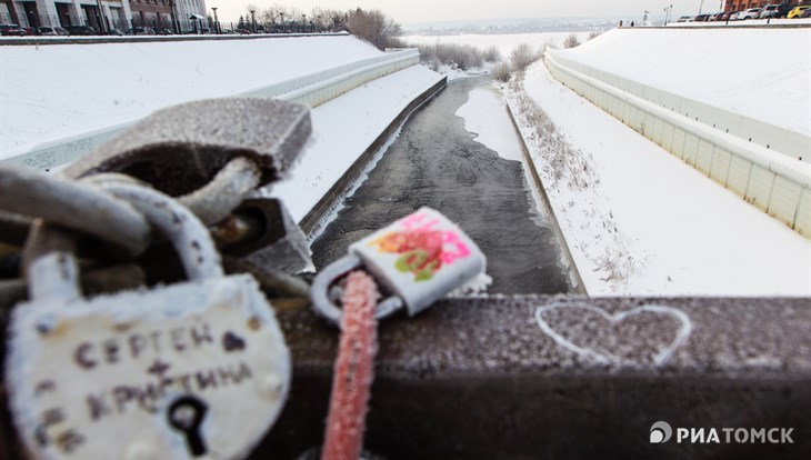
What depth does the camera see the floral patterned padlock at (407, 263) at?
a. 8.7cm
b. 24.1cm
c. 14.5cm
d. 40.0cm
b
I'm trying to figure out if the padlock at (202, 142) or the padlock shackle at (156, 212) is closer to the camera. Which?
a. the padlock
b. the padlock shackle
b
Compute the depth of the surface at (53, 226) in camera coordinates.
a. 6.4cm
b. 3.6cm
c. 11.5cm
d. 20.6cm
d
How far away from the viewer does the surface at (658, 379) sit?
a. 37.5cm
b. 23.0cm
b
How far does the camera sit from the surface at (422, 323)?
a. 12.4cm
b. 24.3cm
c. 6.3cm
b
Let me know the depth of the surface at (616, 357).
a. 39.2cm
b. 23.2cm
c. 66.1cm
b
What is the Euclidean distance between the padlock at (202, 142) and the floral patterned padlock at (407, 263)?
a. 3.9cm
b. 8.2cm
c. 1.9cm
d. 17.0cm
b
